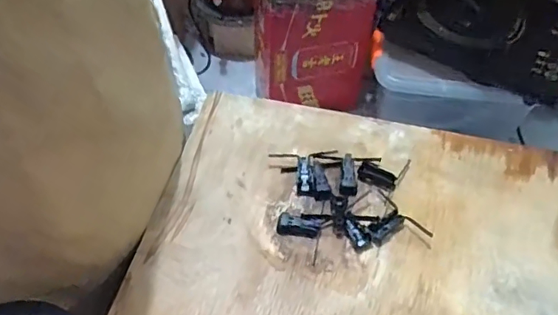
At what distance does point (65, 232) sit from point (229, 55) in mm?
883

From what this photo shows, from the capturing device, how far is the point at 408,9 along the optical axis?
37.53 inches

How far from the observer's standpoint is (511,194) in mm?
615

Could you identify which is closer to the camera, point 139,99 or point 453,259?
point 139,99

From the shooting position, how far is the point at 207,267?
54.1 cm

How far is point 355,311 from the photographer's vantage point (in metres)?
0.519

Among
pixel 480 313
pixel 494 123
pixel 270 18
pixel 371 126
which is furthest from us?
pixel 494 123

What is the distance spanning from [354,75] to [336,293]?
614mm

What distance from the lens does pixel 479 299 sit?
0.527m

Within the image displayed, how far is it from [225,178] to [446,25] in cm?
58.4

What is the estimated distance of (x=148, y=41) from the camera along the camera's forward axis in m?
0.496

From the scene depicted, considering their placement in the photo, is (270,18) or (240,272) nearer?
(240,272)

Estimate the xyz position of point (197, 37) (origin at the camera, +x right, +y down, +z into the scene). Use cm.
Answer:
(-19.7, -28.9, 122.5)

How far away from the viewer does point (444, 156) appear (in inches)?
25.40

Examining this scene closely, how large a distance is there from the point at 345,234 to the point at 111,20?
1.079 ft

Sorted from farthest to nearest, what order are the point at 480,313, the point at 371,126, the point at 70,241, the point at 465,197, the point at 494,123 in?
1. the point at 494,123
2. the point at 371,126
3. the point at 465,197
4. the point at 480,313
5. the point at 70,241

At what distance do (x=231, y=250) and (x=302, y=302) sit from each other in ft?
0.314

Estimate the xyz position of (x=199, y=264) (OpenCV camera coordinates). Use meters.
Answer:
(-0.085, 0.114, 0.542)

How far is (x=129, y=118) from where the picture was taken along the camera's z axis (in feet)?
1.556

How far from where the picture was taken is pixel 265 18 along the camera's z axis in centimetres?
88.8

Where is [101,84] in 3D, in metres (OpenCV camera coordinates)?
(-0.142, -0.058, 0.406)

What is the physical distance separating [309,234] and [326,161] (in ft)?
0.328

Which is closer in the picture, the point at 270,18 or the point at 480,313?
the point at 480,313
